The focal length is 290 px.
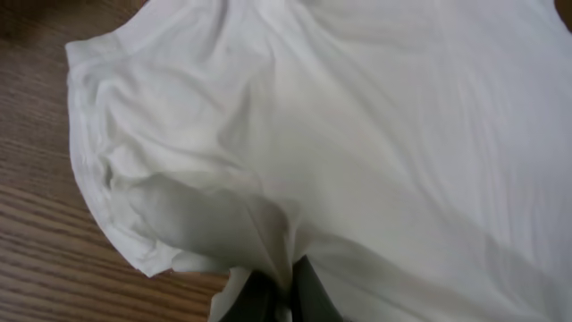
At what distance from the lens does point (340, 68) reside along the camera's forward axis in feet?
0.776

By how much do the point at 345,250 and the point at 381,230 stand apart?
4.0 centimetres

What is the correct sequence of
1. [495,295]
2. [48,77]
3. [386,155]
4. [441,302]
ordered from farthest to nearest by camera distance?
1. [495,295]
2. [441,302]
3. [386,155]
4. [48,77]

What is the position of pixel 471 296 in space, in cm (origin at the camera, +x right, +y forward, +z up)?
(21.0, 32.7, -15.3)

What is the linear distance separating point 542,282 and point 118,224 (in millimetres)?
497

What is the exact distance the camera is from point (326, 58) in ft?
0.758

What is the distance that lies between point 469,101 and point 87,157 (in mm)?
338

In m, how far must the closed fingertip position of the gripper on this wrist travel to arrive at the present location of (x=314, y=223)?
0.152

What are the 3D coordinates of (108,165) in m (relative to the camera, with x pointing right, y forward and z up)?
(-0.109, 0.176, -0.002)

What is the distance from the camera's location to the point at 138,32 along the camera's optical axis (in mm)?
181

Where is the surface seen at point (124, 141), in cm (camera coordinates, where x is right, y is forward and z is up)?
(-10.0, 17.9, 1.2)

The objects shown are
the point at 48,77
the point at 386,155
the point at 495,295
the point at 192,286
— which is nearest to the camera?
the point at 48,77

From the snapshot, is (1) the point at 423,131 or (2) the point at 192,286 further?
(1) the point at 423,131

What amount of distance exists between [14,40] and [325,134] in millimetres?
202

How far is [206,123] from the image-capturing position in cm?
19.8

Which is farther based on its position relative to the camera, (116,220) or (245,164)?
(245,164)

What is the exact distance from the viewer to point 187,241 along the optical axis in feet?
0.653

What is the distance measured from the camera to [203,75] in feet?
0.644

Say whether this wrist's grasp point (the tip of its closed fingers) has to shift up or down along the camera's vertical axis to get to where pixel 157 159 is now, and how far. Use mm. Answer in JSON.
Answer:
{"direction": "up", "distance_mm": 35}

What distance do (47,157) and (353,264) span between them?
9.58 inches

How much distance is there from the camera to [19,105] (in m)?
0.162

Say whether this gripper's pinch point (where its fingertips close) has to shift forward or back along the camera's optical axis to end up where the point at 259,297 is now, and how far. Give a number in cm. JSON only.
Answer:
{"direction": "back", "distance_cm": 3.1}

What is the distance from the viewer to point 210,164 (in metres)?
0.203

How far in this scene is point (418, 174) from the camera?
0.909 ft

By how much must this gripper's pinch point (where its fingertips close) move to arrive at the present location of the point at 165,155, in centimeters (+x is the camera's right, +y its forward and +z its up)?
(-7.8, 9.5, 3.8)

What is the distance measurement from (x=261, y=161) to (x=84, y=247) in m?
0.126
